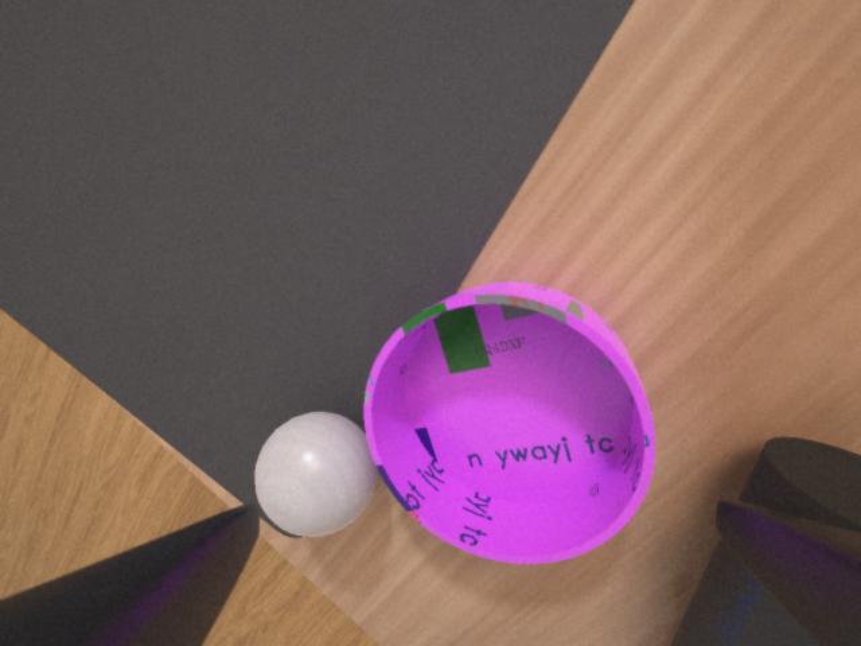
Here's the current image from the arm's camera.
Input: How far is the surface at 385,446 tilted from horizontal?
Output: approx. 88°
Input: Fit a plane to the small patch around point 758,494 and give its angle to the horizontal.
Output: approx. 84°
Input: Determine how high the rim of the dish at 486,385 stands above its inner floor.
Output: approx. 1 in
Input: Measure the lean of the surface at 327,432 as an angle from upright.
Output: approx. 11°
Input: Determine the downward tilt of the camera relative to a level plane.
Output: approx. 66°
